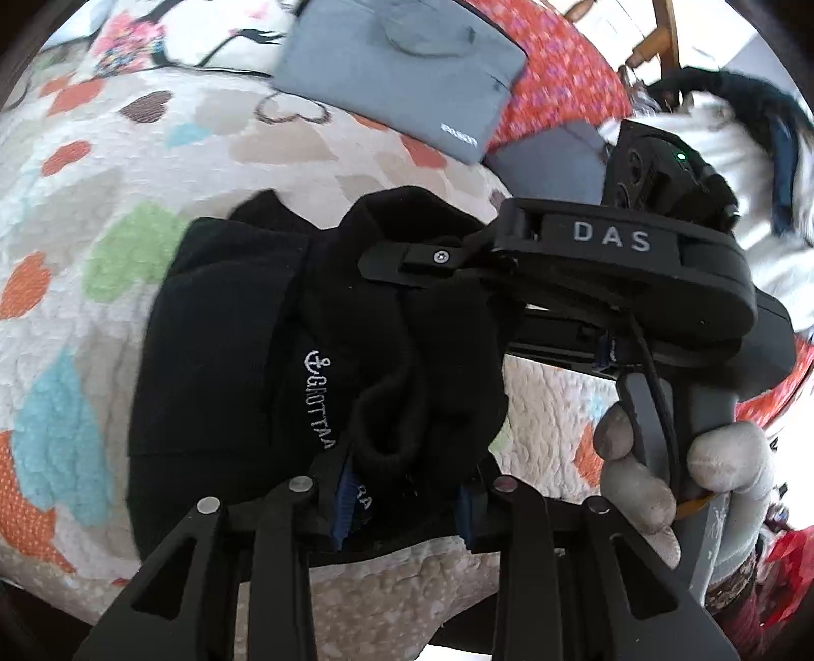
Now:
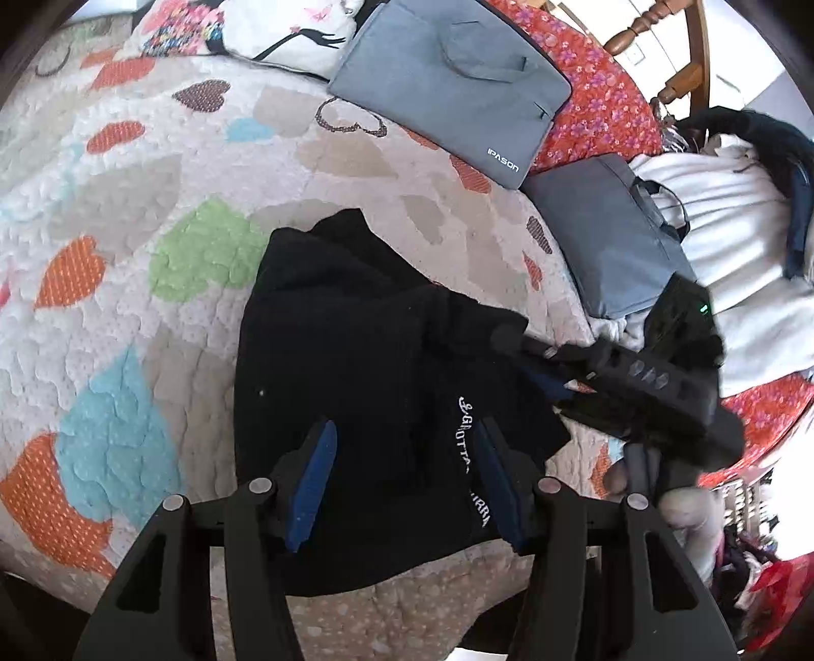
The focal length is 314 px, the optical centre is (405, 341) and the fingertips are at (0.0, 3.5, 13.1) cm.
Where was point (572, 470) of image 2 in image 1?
[549, 453]
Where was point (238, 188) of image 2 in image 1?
[170, 189]
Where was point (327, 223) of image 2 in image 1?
[246, 207]
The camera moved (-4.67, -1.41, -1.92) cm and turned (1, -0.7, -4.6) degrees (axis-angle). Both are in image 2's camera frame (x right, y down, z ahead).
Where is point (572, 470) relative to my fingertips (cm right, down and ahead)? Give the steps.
In image 1: (549, 453)
Lens distortion: too large to triangulate
Depth ≈ 28.8 cm
Right of the camera ≈ 18.3 cm
Down from the camera ≈ 14.0 cm
From the fingertips = (right, down, depth) - fingertips = (18.3, 14.0, 28.8) - (0.0, 3.5, 13.1) = (18.3, 10.5, 15.7) cm
Between the fingers? no
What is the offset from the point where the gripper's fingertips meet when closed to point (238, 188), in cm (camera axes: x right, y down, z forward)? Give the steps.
In image 1: (170, 189)
Lens distortion: too large to triangulate
Depth ≈ 20.6 cm
Right of the camera ≈ -13.5 cm
Down from the camera ≈ -12.4 cm
From the fingertips = (right, down, depth) - fingertips = (-13.5, -12.4, 20.6) - (0.0, 3.5, 13.1) = (-13.5, -15.9, 7.5) cm
Between the fingers? no
